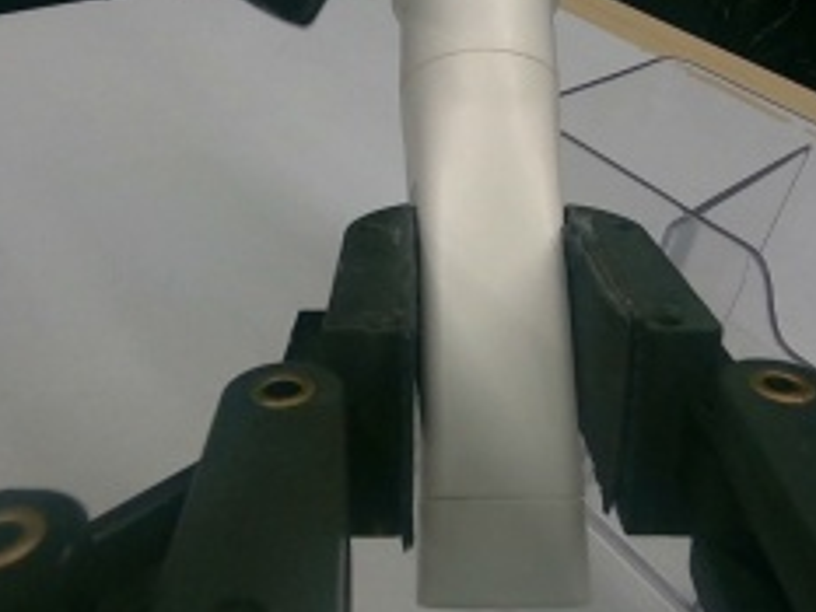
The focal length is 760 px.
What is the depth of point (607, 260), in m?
0.08
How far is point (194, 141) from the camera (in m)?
0.33
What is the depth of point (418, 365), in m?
0.08
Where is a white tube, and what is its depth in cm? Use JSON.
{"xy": [502, 550], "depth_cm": 7.3}
